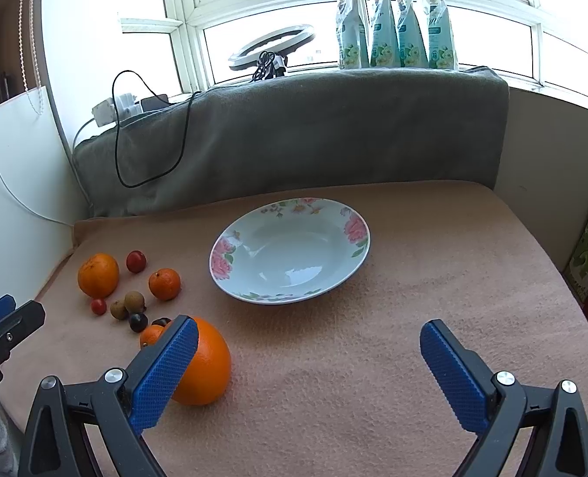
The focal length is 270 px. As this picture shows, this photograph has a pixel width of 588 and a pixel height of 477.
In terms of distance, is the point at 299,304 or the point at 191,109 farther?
the point at 191,109

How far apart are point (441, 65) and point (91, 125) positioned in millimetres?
761

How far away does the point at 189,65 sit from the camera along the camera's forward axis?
917mm

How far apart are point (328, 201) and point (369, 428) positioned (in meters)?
0.266

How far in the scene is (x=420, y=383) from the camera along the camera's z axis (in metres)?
0.162

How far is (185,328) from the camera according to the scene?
98 millimetres

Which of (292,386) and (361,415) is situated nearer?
(361,415)

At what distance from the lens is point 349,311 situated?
0.777ft

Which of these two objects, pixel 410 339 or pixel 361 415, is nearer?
pixel 361 415

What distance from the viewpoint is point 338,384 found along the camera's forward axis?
179 mm

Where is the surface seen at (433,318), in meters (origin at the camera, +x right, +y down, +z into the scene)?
(0.122, 0.070, 0.205)

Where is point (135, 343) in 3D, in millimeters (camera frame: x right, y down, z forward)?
(-176, 114, 242)

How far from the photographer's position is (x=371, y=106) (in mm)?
322

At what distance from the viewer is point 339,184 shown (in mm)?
407

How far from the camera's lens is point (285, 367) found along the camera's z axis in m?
0.200

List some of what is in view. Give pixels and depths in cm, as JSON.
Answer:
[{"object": "plate", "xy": [351, 254], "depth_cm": 26.8}, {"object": "blanket-covered counter", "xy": [371, 382], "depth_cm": 17.4}]

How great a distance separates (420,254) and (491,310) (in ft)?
0.347

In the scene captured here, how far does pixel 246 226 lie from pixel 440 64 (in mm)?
486
